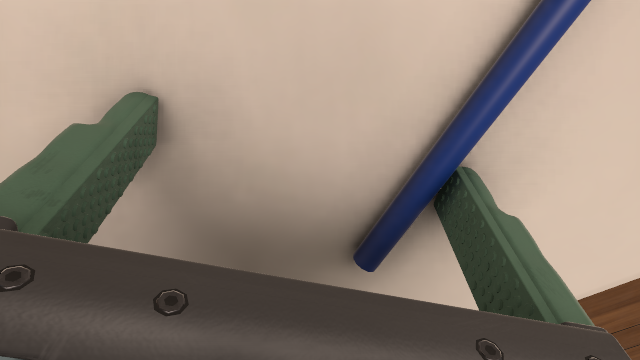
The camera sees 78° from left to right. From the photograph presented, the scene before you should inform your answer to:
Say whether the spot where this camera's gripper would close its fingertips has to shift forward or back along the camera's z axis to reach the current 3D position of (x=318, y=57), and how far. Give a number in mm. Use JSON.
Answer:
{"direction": "back", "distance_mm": 18}

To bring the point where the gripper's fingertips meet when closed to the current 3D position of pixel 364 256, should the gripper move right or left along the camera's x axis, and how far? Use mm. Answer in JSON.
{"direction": "right", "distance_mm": 23}

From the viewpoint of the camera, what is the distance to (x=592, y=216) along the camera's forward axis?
0.176 meters

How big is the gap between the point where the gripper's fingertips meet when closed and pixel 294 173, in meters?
0.011

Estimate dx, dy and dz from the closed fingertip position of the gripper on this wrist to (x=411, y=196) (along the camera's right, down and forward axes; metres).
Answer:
(0.040, 0.016, 0.002)

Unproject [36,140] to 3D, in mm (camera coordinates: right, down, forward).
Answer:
(-104, -14, 146)

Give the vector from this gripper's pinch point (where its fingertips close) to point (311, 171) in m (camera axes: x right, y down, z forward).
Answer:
(0.001, 0.006, 0.006)

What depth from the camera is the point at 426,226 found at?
0.577 ft

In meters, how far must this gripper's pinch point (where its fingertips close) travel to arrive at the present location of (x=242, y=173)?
0.027

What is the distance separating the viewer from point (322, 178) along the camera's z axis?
0.526ft

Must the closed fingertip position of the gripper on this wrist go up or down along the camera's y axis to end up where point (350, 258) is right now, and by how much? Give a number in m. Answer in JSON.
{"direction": "down", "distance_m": 0.046}

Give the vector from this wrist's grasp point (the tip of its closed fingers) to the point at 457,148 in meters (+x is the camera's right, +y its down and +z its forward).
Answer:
(0.053, -0.002, -0.011)

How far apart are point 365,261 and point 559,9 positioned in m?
0.112

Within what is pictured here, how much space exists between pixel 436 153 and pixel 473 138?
0.045ft

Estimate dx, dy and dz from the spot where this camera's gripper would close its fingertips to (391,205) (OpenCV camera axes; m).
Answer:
(0.033, 0.020, 0.009)

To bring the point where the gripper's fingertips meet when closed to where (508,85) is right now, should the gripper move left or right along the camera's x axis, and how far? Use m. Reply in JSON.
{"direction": "right", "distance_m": 0.066}

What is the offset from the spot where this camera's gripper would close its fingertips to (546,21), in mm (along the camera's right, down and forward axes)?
(73, -38, -32)

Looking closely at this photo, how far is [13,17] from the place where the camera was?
4.88 inches

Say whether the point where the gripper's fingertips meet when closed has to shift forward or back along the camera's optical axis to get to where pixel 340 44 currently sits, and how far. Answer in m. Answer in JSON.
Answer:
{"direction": "back", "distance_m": 0.020}
